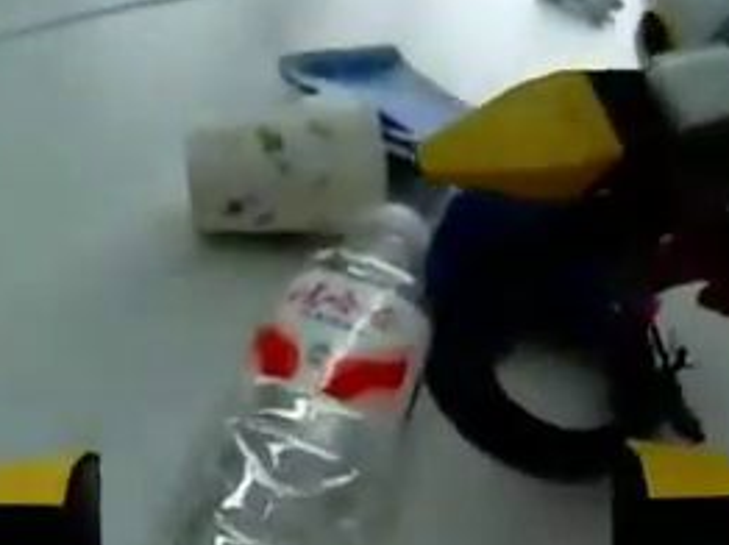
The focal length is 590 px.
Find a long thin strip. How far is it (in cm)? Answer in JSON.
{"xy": [59, 18], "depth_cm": 43.6}
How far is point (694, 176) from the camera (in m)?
0.141
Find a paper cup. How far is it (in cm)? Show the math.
Position in the image: (282, 168)
Edge pixels: (187, 165), (385, 165)
Size in pixels = 385 − 187 = 198 px
Physical size ≈ 8.3 cm
Depth = focal length × physical size / size in pixels = 590 × 8.3 / 198 = 24.7 cm
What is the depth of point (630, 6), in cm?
101.0
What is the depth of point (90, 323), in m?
0.214
